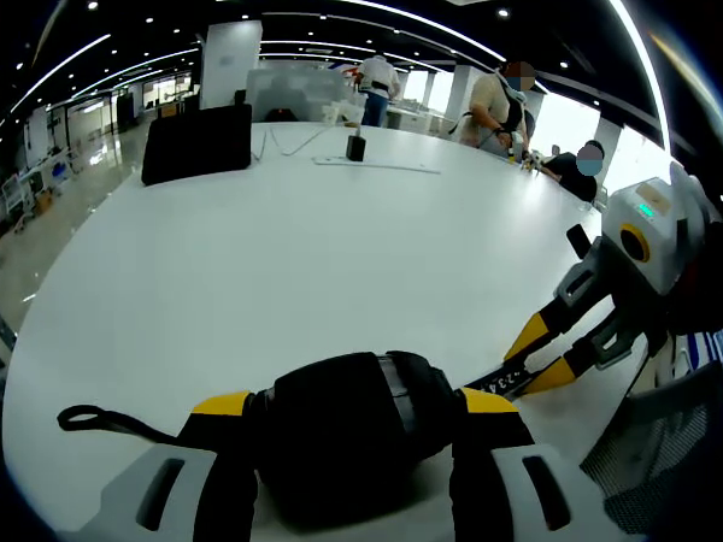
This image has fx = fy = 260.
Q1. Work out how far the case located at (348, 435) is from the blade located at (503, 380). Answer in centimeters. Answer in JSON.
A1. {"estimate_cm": 15.5}

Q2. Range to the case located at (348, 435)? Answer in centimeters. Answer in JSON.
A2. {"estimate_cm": 6.5}

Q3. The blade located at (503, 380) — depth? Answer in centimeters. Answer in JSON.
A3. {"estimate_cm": 16.3}

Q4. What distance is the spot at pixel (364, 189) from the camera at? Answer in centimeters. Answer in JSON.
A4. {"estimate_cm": 42.2}

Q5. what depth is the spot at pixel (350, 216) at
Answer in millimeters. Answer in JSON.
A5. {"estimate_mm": 339}

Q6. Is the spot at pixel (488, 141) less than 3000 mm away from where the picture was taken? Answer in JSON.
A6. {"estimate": true}

